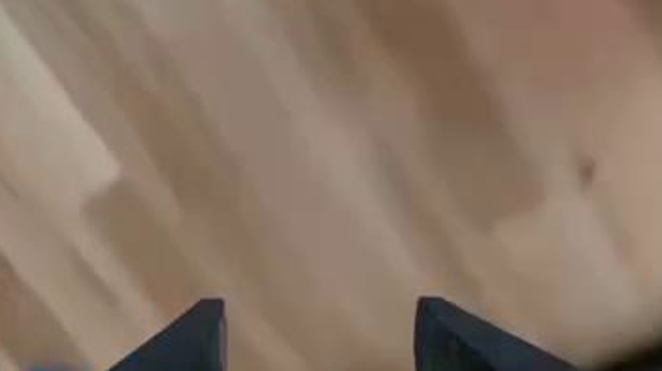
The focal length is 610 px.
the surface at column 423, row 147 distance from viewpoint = 10.9 inches.
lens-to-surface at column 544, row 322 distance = 11.8 inches.
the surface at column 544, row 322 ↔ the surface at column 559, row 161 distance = 3.1 inches.
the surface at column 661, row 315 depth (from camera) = 11.6 inches.
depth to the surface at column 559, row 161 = 10.8 inches.
